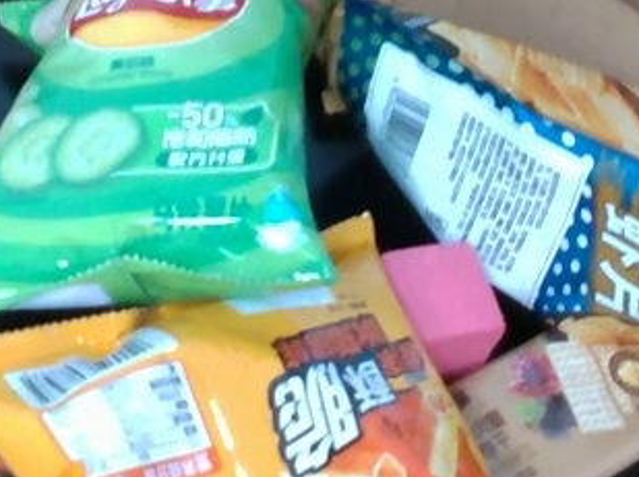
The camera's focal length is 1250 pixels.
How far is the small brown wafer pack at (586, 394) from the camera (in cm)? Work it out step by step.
Real span ~ 5.3 cm
Opposite edges: (553, 333), (627, 467)
Span in the image = sqrt((627 - 553)**2 + (467 - 333)**2) = 153 px
Distance from the camera = focal length * real span / span in the image = 1250 * 5.3 / 153 = 43.3 cm
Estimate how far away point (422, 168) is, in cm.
46.9
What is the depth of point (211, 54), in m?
0.427
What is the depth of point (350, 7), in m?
0.463
